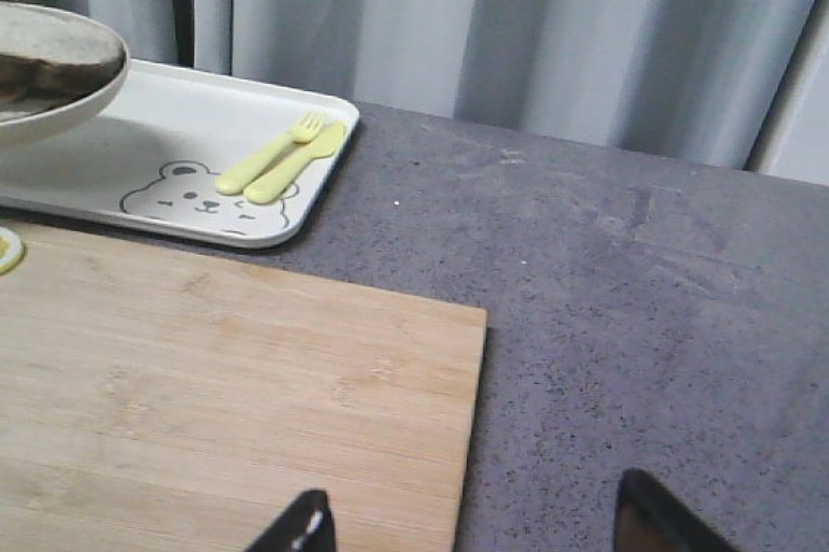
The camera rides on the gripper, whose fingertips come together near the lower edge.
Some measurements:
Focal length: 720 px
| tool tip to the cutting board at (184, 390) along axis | 232 millimetres. |
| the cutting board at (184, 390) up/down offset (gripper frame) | Down 82 millimetres. |
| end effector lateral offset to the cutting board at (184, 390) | Left 145 millimetres. |
